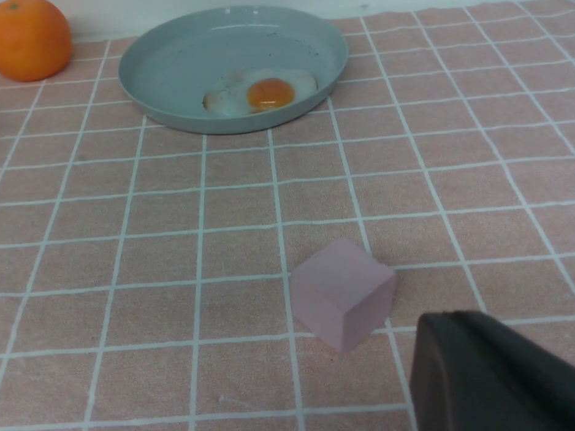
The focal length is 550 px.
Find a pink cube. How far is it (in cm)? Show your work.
Pixel: (342, 284)
Opposite edges: (302, 263), (382, 323)
Apparent size = √((382 - 302)² + (323 - 263)²) = 100 px
Physical size ≈ 5.0 cm
Depth = focal length · physical size / apparent size = 550 · 5.0 / 100 = 27.5 cm
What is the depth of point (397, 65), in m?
0.456
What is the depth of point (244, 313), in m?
0.290
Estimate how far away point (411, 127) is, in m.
0.394
